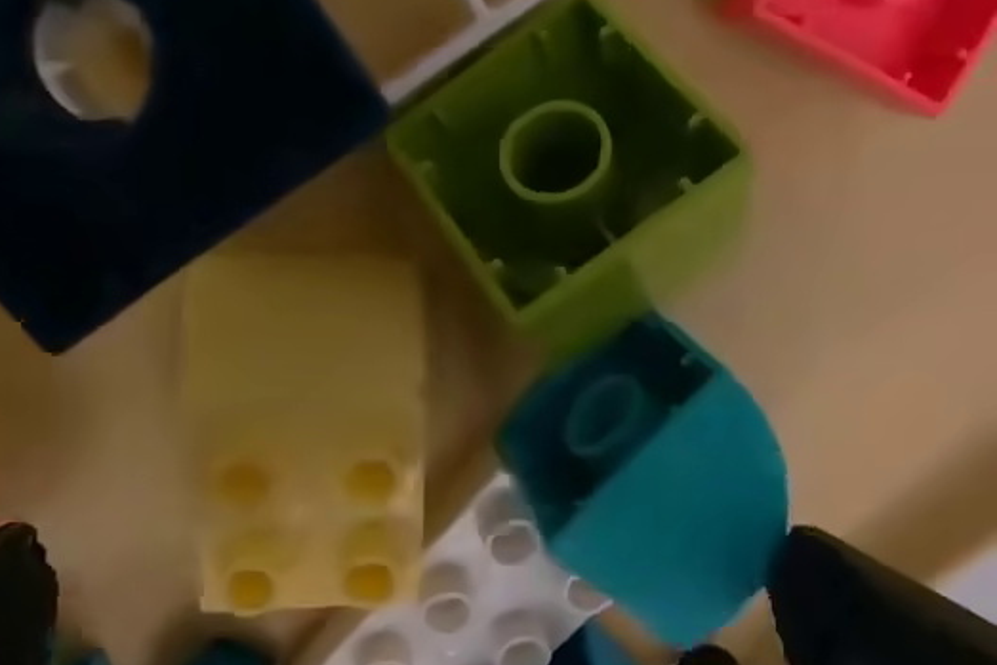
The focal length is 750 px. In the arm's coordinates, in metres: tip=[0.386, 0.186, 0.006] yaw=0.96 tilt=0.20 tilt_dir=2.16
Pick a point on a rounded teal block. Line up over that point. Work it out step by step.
Rounded teal block: at (664, 492)
Where the gripper would land: (402, 533)
Offset right in the picture ≈ 0.033 m
Offset up in the picture ≈ 0.009 m
Picture right, in the arm's axes = (cos(yaw), sin(yaw)) = (cos(0.96), sin(0.96)) = (0.574, 0.819)
Picture up, in the arm's axes = (-sin(yaw), cos(yaw)) = (-0.819, 0.574)
Move = offset right × picture right + offset up × picture up = 0.033 × (0.574, 0.819) + 0.009 × (-0.819, 0.574) = (0.012, 0.032) m
Target = tip + move = (0.386, 0.186) + (0.012, 0.032) = (0.398, 0.218) m
Distance to move = √(0.012² + 0.032²) = 0.034 m
Lined up before the move (within 0.02 m)? 0.034 ≥ 0.02, so no
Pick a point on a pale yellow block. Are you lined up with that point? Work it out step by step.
Pale yellow block: at (305, 427)
Where the gripper would land: (402, 533)
Offset right in the picture ≈ -0.013 m
Offset up in the picture ≈ 0.017 m
Picture right, in the arm's axes = (cos(yaw), sin(yaw)) = (cos(0.96), sin(0.96)) = (0.574, 0.819)
Picture up, in the arm's axes = (-sin(yaw), cos(yaw)) = (-0.819, 0.574)
Move = offset right × picture right + offset up × picture up = -0.013 × (0.574, 0.819) + 0.017 × (-0.819, 0.574) = (-0.021, -0.001) m
Target = tip + move = (0.386, 0.186) + (-0.021, -0.001) = (0.365, 0.185) m
Distance to move = √((-0.021)² + (-0.001)²) = 0.021 m
Lined up (within 0.02 m)? 0.021 ≥ 0.02, so no
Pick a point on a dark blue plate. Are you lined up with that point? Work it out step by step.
Dark blue plate: at (161, 235)
Where the gripper would land: (402, 533)
Offset right in the picture ≈ -0.020 m
Offset up in the picture ≈ 0.048 m
Picture right, in the arm's axes = (cos(yaw), sin(yaw)) = (cos(0.96), sin(0.96)) = (0.574, 0.819)
Picture up, in the arm's axes = (-sin(yaw), cos(yaw)) = (-0.819, 0.574)
Move = offset right × picture right + offset up × picture up = -0.020 × (0.574, 0.819) + 0.048 × (-0.819, 0.574) = (-0.051, 0.011) m
Target = tip + move = (0.386, 0.186) + (-0.051, 0.011) = (0.335, 0.197) m
Distance to move = √((-0.051)² + 0.011²) = 0.052 m
Lined up (within 0.02 m)? 0.052 ≥ 0.02, so no
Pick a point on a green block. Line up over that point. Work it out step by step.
Green block: at (569, 159)
Where the gripper would land: (402, 533)
Offset right in the picture ≈ 0.022 m
Offset up in the picture ≈ 0.051 m
Picture right, in the arm's axes = (cos(yaw), sin(yaw)) = (cos(0.96), sin(0.96)) = (0.574, 0.819)
Picture up, in the arm's axes = (-sin(yaw), cos(yaw)) = (-0.819, 0.574)
Move = offset right × picture right + offset up × picture up = 0.022 × (0.574, 0.819) + 0.051 × (-0.819, 0.574) = (-0.029, 0.047) m
Target = tip + move = (0.386, 0.186) + (-0.029, 0.047) = (0.357, 0.233) m
Distance to move = √((-0.029)² + 0.047²) = 0.055 m
Lined up before the move (within 0.02 m)? 0.055 ≥ 0.02, so no
